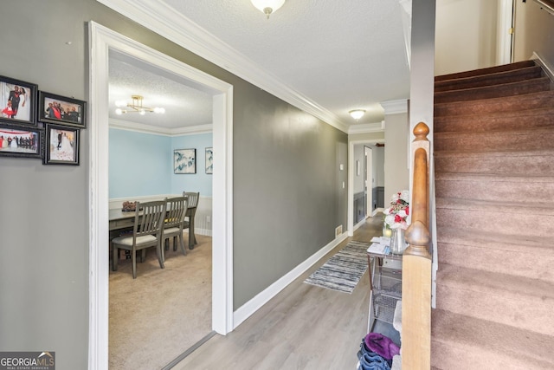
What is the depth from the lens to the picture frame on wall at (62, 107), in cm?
116.0
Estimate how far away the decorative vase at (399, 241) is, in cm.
197.9
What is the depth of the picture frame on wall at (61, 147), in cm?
116.9
